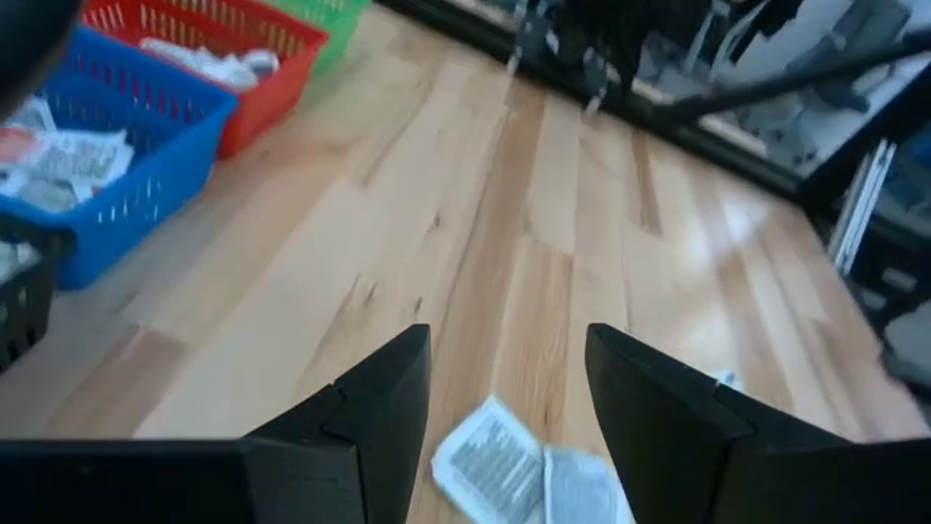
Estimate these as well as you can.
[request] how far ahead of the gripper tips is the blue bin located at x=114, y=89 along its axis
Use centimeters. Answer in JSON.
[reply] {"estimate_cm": 16.4}
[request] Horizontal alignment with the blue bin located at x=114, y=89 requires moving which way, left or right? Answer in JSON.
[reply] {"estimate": "left"}
